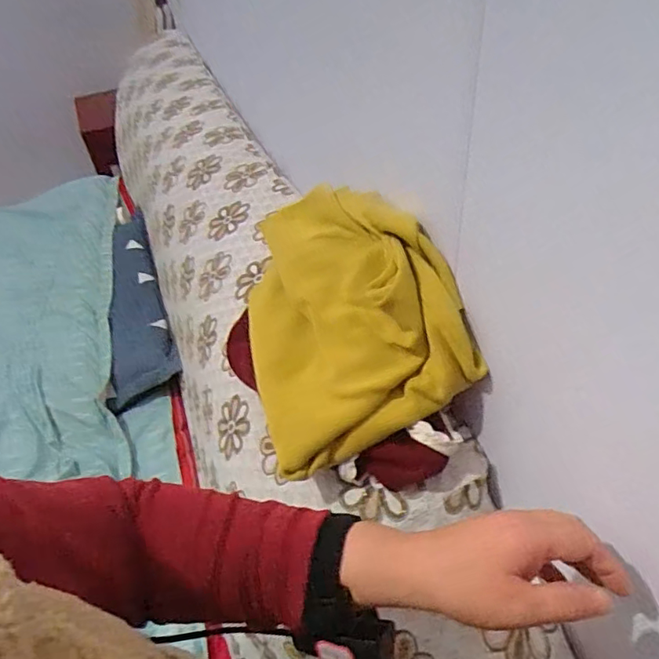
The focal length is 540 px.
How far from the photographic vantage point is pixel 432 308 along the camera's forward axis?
19.20 inches

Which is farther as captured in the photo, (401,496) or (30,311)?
(30,311)

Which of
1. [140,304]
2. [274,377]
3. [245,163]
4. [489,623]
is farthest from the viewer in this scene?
[140,304]

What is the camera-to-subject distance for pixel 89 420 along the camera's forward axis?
1.150 m

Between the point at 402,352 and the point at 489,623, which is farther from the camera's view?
the point at 402,352

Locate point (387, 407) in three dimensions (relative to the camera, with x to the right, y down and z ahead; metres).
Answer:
(0.055, 0.074, 0.512)

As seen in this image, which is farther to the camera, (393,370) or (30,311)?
(30,311)

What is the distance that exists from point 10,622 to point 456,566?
238mm

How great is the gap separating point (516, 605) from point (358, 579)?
9.3cm

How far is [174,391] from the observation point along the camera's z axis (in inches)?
45.64

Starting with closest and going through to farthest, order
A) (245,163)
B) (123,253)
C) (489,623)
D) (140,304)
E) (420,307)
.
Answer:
(489,623) < (420,307) < (245,163) < (140,304) < (123,253)

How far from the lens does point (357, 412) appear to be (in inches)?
20.02

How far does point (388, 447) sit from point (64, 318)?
106.6 centimetres

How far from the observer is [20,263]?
5.475ft

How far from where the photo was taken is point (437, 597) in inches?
12.80

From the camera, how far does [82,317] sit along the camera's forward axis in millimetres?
1294

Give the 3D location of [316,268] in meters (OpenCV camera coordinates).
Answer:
(-0.014, -0.067, 0.595)

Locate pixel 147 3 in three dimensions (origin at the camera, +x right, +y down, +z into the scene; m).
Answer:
(-0.690, -1.239, 2.049)

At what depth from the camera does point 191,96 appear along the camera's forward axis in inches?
51.11

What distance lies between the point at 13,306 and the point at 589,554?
149.8 cm

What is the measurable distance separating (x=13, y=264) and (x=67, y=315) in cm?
50.9

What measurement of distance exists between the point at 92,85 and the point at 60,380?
5.147 feet

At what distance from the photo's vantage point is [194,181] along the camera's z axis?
1063 mm
